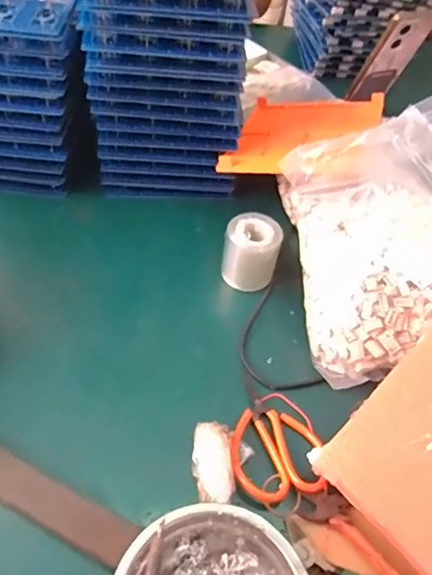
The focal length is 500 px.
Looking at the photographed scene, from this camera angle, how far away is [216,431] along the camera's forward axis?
40.5 cm

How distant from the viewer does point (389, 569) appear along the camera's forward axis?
359 millimetres

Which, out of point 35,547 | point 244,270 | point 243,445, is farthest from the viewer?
point 244,270

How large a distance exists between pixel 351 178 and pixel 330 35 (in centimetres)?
48.5

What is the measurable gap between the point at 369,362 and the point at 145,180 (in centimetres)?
34.6

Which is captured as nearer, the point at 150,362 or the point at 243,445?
the point at 243,445

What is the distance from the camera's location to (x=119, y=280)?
537mm

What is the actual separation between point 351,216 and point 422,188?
65 mm

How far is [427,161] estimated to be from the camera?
1.410ft

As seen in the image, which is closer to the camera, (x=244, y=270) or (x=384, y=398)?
(x=384, y=398)

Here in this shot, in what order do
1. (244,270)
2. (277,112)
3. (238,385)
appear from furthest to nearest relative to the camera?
(277,112) > (244,270) > (238,385)

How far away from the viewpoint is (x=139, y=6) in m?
0.46

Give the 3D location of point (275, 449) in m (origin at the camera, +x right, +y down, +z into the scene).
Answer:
(0.050, 0.137, 0.424)

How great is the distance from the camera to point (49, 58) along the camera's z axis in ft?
1.66

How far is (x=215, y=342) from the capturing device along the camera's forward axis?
1.639 ft

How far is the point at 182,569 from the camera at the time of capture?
1.167ft

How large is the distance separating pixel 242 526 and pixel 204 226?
0.36m

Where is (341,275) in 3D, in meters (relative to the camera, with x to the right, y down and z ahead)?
(0.117, -0.011, 0.465)

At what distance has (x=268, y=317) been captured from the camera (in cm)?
52.0

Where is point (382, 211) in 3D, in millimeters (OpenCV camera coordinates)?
(150, -69, 452)

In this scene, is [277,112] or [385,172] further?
[277,112]

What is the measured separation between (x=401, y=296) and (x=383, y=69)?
450mm

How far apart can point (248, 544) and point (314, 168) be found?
1.027ft
